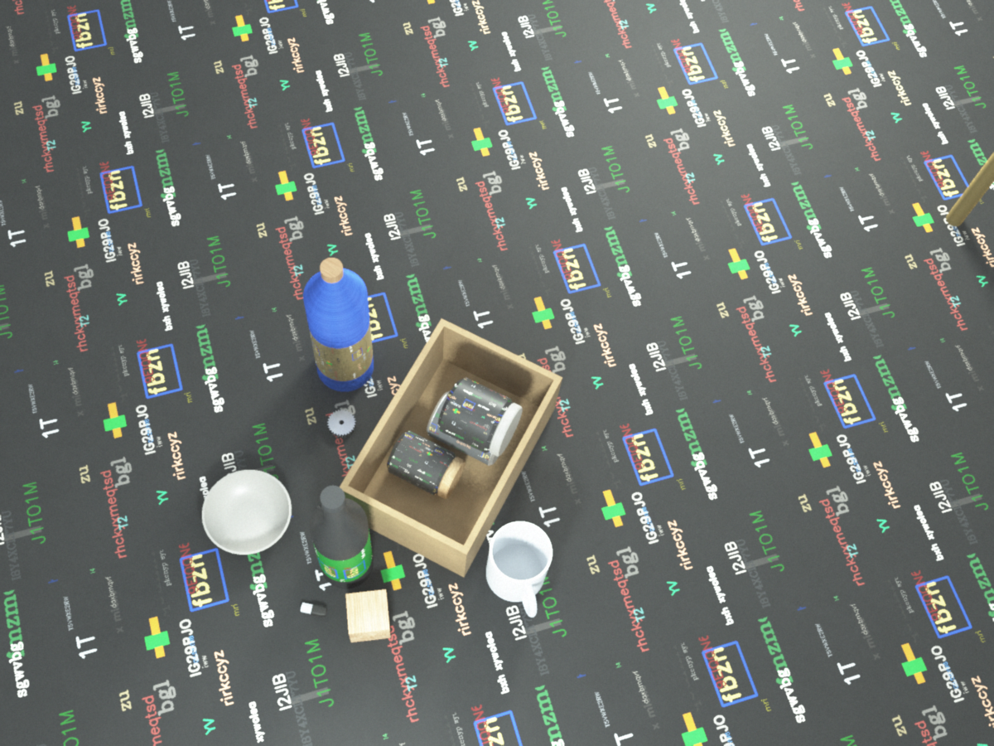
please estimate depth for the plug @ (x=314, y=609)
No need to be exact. 1.7 meters.
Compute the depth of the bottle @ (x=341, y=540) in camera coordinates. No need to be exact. 1.5 meters.
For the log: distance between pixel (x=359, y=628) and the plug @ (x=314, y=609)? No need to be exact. 0.1 meters.
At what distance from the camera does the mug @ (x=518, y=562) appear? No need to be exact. 1.8 meters.
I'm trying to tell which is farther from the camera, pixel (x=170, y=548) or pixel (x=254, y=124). Pixel (x=254, y=124).
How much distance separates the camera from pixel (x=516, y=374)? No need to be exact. 1.8 meters.
